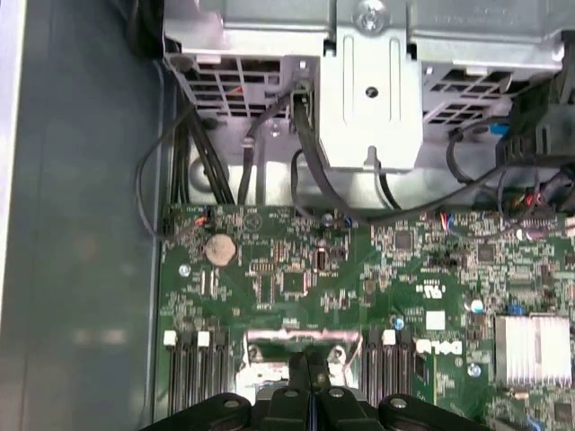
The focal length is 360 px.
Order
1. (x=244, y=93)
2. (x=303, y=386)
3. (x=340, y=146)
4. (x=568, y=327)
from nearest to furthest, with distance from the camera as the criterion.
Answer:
(x=303, y=386)
(x=340, y=146)
(x=244, y=93)
(x=568, y=327)

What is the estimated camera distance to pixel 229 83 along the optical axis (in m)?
0.199

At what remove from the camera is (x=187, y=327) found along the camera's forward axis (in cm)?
23.4

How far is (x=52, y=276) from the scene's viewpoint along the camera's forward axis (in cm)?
12.5

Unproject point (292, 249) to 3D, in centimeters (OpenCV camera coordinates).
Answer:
(0.4, 1.9, 24.1)

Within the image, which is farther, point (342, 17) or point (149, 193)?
point (149, 193)

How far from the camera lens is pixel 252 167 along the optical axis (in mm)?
259

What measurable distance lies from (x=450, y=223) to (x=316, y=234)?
93 millimetres

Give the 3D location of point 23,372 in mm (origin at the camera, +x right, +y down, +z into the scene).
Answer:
(-84, 49, 112)

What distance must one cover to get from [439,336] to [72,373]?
0.704ft

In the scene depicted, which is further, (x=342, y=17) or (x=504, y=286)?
(x=504, y=286)

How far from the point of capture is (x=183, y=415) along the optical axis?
9.5 cm

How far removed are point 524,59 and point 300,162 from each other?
0.142 metres

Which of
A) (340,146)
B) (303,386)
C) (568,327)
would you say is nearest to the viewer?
(303,386)

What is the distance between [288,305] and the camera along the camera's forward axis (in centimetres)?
23.8

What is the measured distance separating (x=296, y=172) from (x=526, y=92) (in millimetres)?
144

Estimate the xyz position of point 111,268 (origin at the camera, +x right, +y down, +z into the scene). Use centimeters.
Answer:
(-8.5, 2.3, 17.3)

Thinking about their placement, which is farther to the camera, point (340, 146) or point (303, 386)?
point (340, 146)

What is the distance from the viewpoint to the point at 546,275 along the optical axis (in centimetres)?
24.4

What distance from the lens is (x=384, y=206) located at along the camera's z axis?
0.257m

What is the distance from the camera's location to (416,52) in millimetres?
169

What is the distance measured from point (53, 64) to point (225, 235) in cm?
13.4
